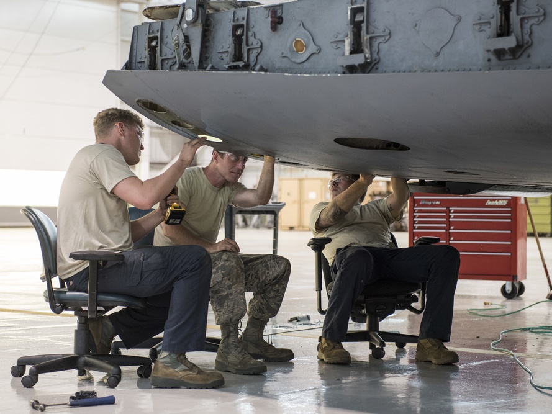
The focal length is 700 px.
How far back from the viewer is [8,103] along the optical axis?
71.0ft

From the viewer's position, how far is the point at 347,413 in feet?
8.75

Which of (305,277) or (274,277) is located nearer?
(274,277)

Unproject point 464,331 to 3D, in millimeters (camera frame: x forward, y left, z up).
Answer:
(4940, -1320, -871)

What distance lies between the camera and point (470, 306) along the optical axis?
6.41 metres

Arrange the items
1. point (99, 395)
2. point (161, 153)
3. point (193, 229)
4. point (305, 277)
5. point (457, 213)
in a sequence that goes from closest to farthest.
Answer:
point (99, 395) < point (193, 229) < point (457, 213) < point (305, 277) < point (161, 153)

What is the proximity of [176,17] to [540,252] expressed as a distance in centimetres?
520

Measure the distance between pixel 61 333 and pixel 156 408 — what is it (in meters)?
2.16

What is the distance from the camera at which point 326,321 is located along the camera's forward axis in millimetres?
3740

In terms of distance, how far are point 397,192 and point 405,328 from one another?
1.30 m

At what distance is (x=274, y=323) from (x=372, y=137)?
8.32ft

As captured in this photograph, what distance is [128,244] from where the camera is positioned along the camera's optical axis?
3.14 metres

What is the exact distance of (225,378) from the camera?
131 inches

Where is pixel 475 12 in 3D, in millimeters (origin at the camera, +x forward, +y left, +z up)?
(2255, -638, 624)

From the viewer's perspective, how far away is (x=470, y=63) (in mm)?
2266

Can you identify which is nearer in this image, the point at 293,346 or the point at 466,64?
the point at 466,64

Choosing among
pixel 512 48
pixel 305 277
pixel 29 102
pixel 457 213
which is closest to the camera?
pixel 512 48

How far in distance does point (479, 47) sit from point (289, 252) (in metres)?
10.9

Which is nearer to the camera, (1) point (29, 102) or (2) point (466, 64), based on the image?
(2) point (466, 64)

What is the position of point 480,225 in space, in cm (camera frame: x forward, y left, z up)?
(719, -209, -19)

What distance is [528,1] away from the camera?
7.19 feet

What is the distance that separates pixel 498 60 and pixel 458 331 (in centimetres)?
309

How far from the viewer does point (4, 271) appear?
30.7 ft
